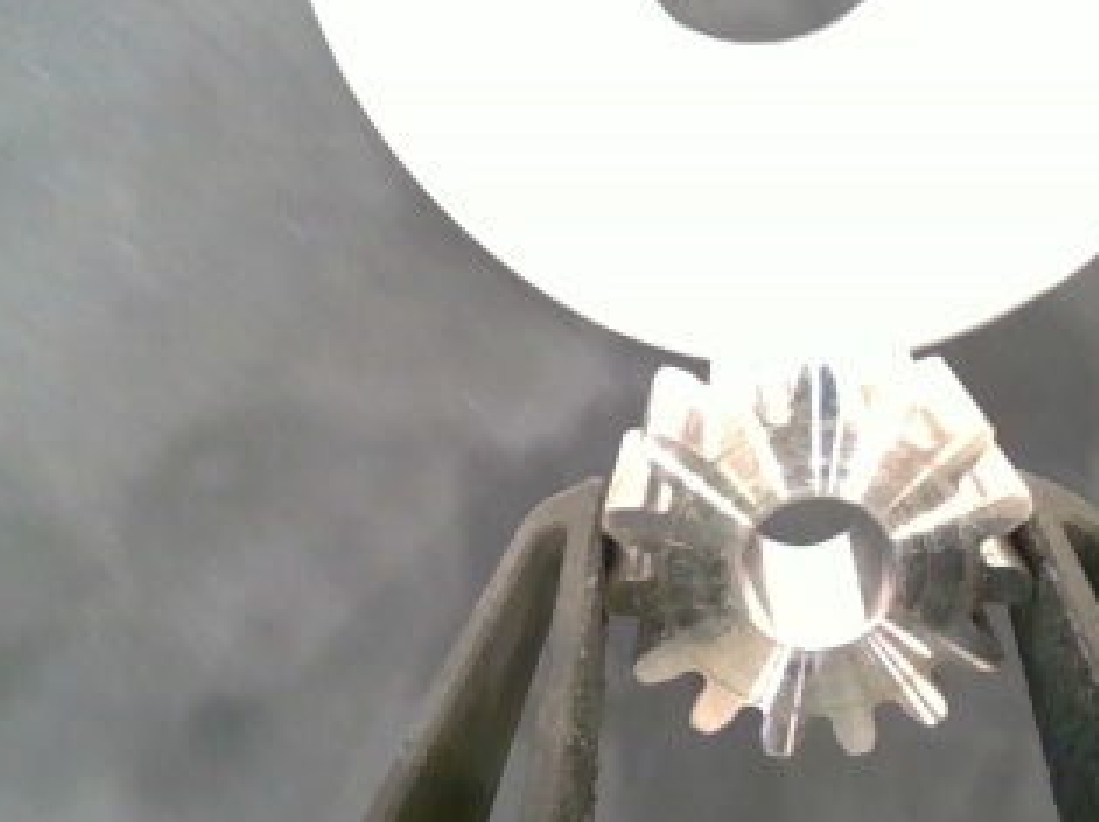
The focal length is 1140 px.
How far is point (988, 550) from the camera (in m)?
0.107
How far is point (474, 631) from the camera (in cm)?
9.6
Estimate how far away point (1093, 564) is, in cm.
10.4
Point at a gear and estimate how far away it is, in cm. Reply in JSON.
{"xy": [799, 561], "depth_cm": 11.7}
